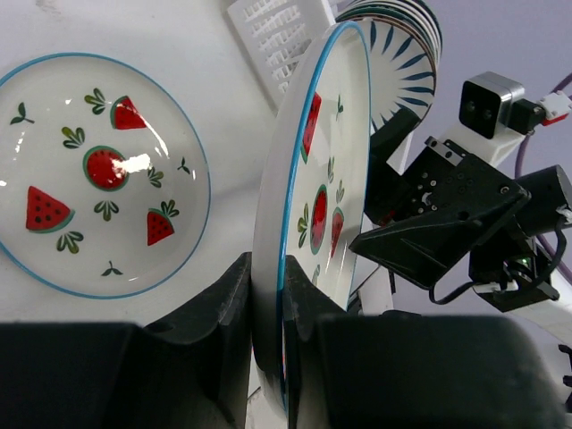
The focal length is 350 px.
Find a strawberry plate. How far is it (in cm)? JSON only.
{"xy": [105, 182], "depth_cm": 30.0}
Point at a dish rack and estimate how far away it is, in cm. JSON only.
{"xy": [277, 30], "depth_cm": 41.7}
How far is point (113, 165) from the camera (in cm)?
30.6
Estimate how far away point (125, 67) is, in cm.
32.5
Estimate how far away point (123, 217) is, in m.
0.311
